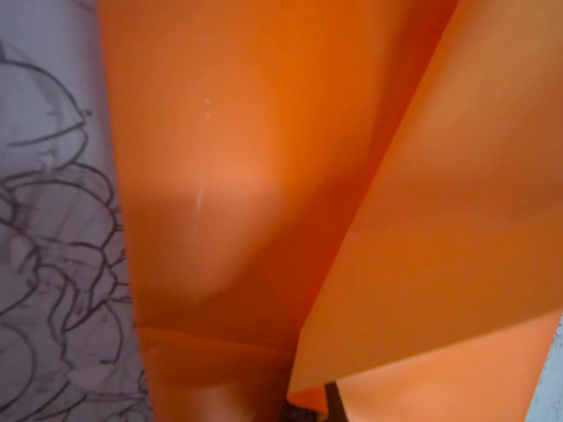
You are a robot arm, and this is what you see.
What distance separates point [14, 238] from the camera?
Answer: About 6.8 cm.
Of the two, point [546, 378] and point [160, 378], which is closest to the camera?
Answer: Point [160, 378] is nearer the lens.
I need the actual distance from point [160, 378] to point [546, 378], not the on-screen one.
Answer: roughly 23.4 cm
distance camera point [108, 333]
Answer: 7.5 cm or so.
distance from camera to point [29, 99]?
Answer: Close to 6.7 cm.
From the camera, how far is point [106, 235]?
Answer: It's about 7.4 cm away.
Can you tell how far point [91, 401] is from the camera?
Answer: I'd say 7.5 cm.
